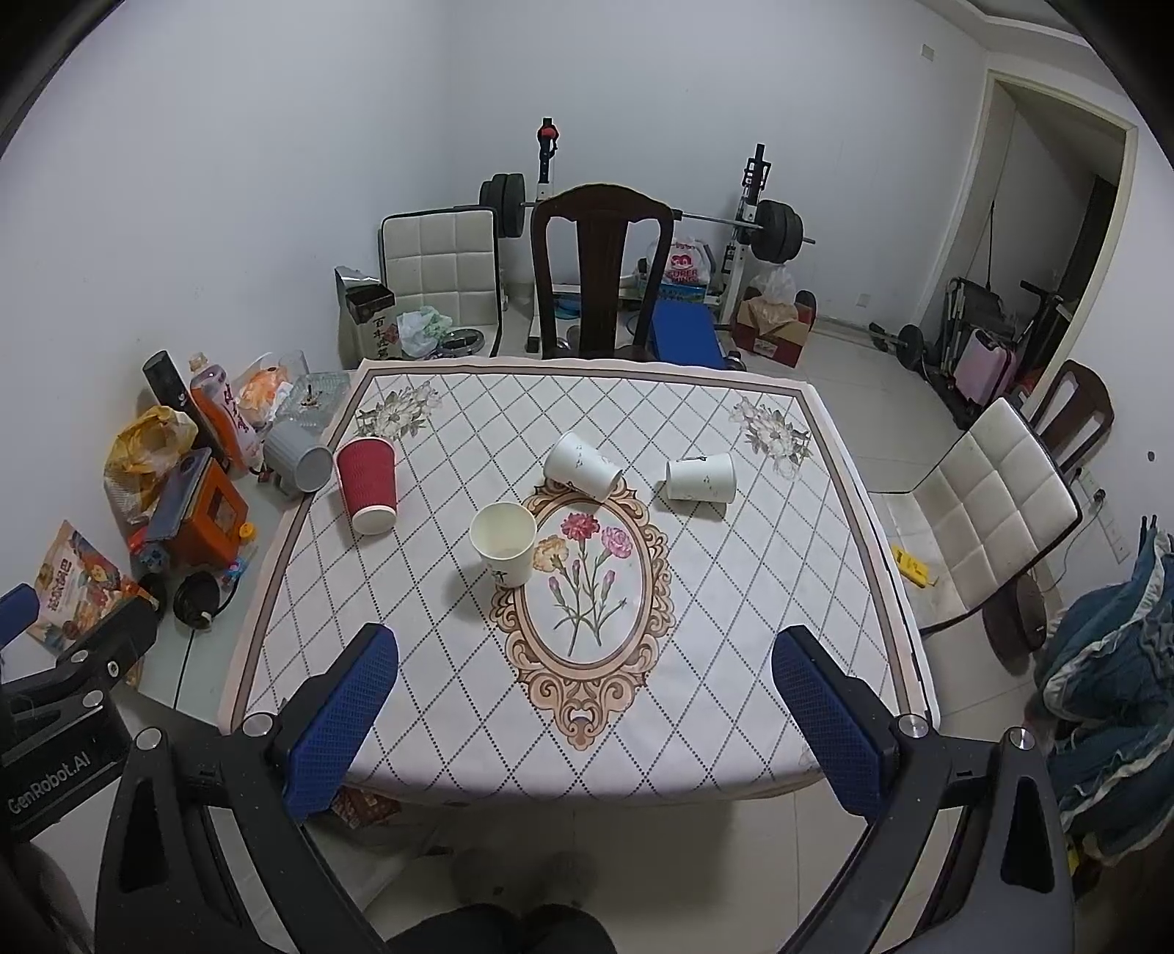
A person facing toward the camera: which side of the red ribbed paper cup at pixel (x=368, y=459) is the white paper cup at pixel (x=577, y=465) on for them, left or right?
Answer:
left
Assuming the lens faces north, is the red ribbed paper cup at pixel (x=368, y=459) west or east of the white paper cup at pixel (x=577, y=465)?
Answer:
west
